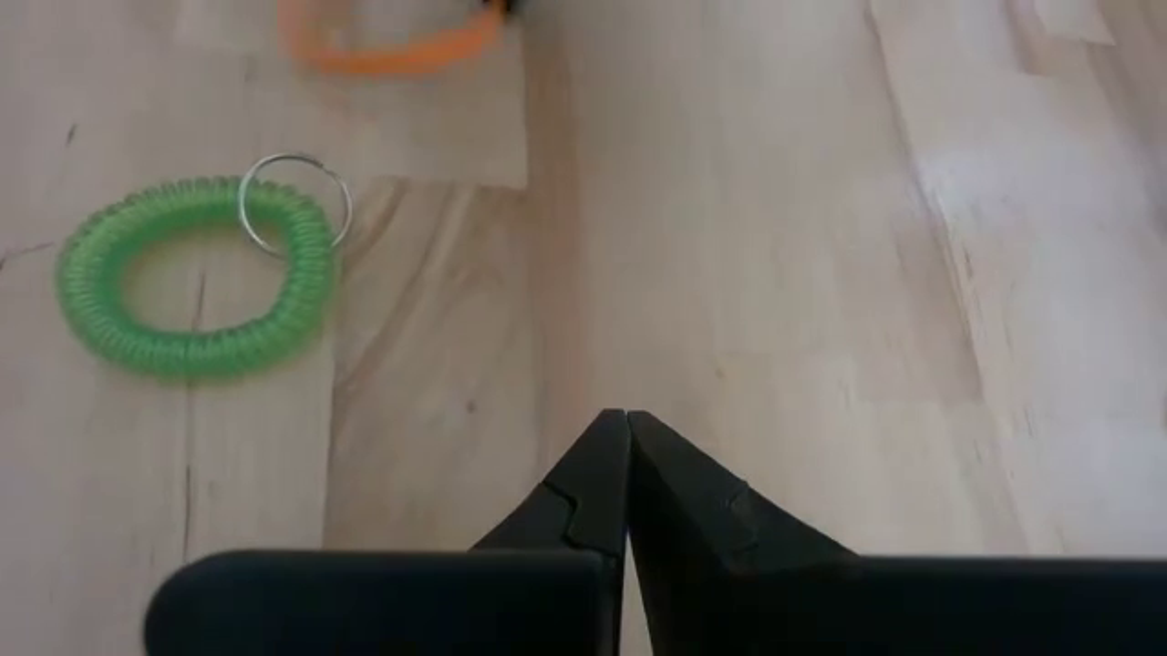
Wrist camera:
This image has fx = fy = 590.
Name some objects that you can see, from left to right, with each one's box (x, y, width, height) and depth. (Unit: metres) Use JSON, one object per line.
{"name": "green spiral wrist keychain", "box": [57, 153, 297, 226], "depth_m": 0.122}
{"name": "orange wristband", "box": [277, 0, 230, 77], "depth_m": 0.171}

